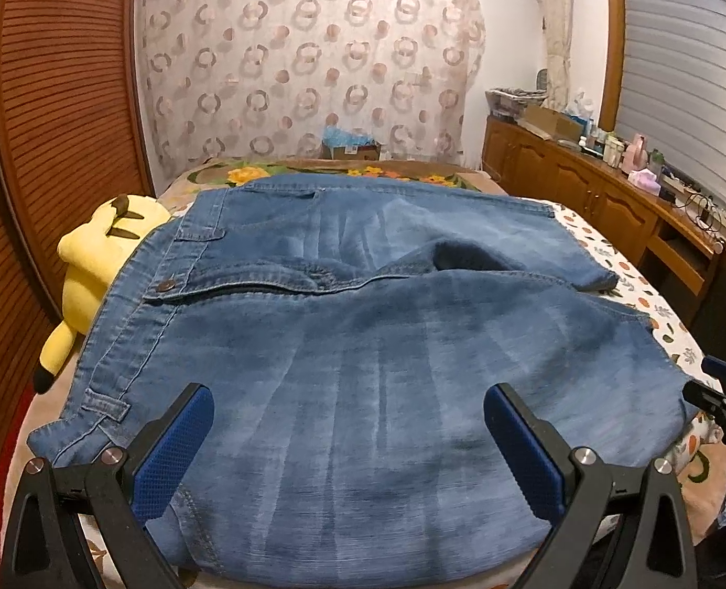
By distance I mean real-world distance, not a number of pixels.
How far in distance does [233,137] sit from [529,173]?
6.077ft

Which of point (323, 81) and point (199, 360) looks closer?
point (199, 360)

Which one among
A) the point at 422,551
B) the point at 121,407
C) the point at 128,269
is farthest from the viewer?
the point at 128,269

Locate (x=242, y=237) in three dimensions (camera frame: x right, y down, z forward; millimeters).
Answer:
(-125, -60, 320)

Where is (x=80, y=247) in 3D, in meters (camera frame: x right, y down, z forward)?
(-0.511, -0.089, 0.419)

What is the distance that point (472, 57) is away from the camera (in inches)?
64.49

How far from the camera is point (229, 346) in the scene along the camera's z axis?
20.8 centimetres

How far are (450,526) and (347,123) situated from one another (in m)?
2.135

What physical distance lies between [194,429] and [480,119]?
2452 millimetres

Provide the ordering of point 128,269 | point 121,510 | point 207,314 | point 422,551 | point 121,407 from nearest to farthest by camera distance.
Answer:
point 121,510
point 422,551
point 121,407
point 207,314
point 128,269

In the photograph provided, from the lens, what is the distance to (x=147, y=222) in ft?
2.024

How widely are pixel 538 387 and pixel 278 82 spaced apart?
82.00 inches

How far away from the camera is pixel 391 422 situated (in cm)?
16.6

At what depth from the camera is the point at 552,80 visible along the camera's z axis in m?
1.470

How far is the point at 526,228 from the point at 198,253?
0.413 m

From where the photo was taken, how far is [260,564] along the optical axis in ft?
0.333

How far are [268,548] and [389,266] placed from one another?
0.204 metres

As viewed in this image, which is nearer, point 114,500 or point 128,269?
point 114,500

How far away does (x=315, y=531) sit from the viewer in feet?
0.384

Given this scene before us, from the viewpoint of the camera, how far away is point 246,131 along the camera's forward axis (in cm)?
178.5

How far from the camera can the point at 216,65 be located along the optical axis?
1468 millimetres

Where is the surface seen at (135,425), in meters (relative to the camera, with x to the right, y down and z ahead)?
(-0.139, 0.081, 0.152)

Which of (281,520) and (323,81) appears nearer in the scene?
(281,520)
